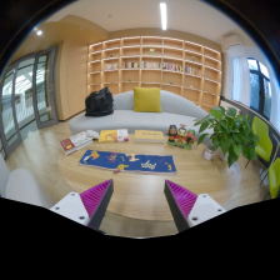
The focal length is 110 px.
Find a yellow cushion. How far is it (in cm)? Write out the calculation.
Location: (148, 100)
Endpoints: (134, 100), (159, 100)
Span in pixels = 159 - 134 = 25 px
Physical span ~ 35.9 cm
Distance from the camera = focal length * physical span / span in pixels = 110 * 35.9 / 25 = 158.0 cm
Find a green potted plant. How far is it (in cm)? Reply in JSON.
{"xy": [230, 131], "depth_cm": 41.2}
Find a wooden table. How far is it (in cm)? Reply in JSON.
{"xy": [138, 197], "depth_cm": 37.6}
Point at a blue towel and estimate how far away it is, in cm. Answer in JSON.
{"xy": [127, 161], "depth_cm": 54.0}
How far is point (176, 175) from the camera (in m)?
0.476
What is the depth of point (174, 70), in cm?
238.1
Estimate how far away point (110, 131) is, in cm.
79.1
